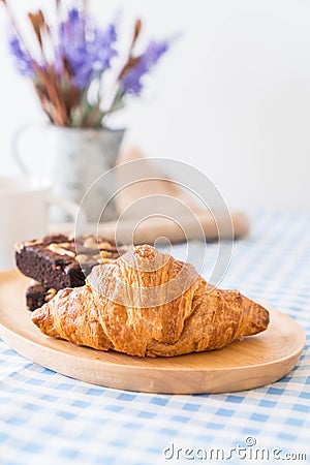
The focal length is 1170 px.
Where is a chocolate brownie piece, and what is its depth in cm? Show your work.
Pixel: (64, 258)
Opposite edges: (17, 265), (127, 248)
Size in the image = √((127 - 17)² + (265 - 248)²) = 111 px
Physical size ≈ 8.0 cm
Depth = focal length · physical size / size in the image = 1170 · 8.0 / 111 = 84.3 cm
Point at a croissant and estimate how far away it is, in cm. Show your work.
Pixel: (150, 309)
Opposite edges: (34, 311), (268, 313)
Size in the image = √((268 - 34)² + (313 - 311)²) = 234 px
Physical size ≈ 15.0 cm
Depth = focal length · physical size / size in the image = 1170 · 15.0 / 234 = 75.0 cm
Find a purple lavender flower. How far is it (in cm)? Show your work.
Pixel: (86, 48)
Opposite edges: (75, 9), (93, 78)
Size in the image = √((93 - 75)² + (78 - 9)²) = 71 px
Physical size ≈ 6.6 cm
Depth = focal length · physical size / size in the image = 1170 · 6.6 / 71 = 108.8 cm
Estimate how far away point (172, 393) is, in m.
0.723
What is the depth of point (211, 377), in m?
0.720
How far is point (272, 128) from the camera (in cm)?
140.2
